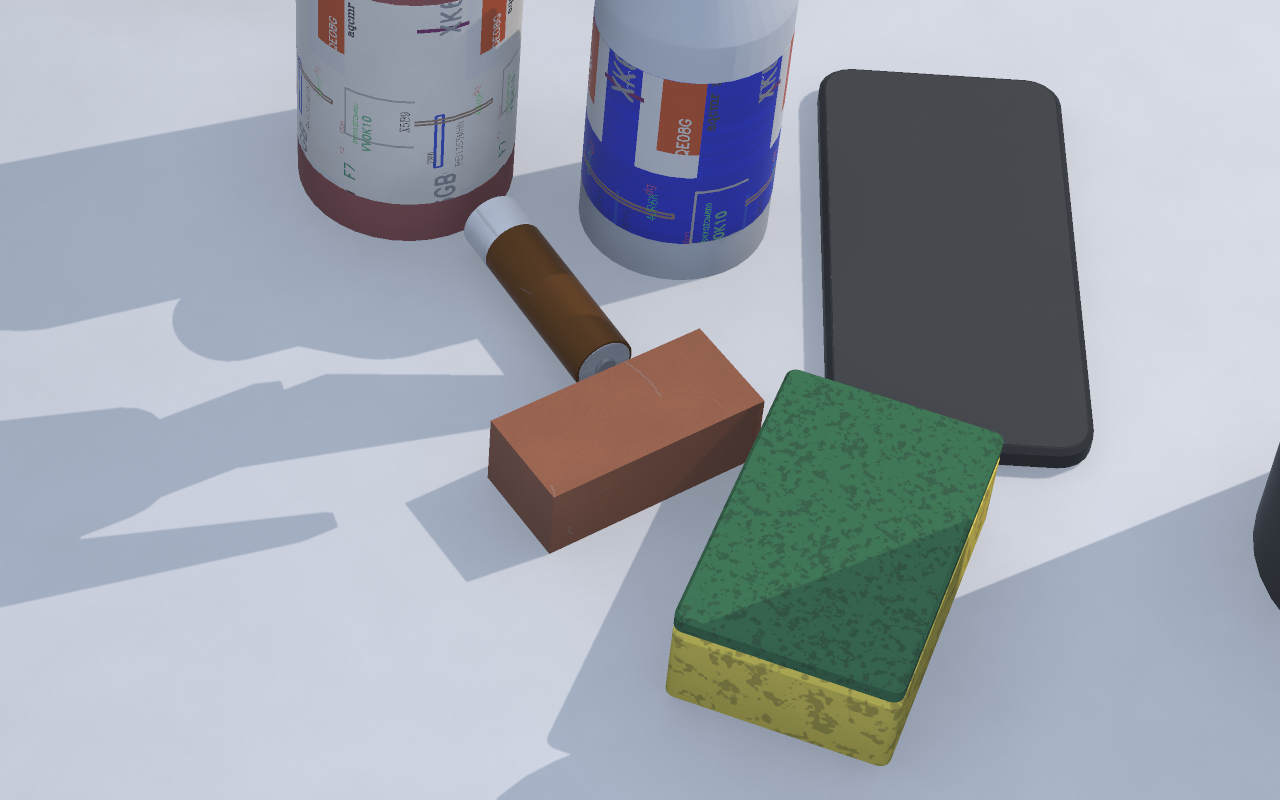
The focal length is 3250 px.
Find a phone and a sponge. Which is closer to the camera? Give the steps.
Phone: at (954, 255), depth: about 95.1 cm
Sponge: at (833, 567), depth: about 83.5 cm
Comparison: 83.5 < 95.1
Answer: sponge
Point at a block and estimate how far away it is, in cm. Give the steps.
Position in the image: (623, 439)
Endpoints: (502, 495), (746, 381)
Apparent size = sqrt((746 - 502)^2 + (495 - 381)^2) = 269 px
Actual size: about 7.4 cm
Distance = focal length * actual size / apparent size = 3250 * 7.4 / 269 = 89.4 cm
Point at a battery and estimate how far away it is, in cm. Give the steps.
Position in the image: (545, 289)
Endpoints: (520, 308), (570, 270)
Apparent size = sqrt((570 - 520)^2 + (308 - 270)^2) = 63 px
Actual size: about 1.8 cm
Distance = focal length * actual size / apparent size = 3250 * 1.8 / 63 = 92.9 cm
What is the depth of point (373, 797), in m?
0.818
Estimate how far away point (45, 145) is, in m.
0.967
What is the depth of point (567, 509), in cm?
86.6
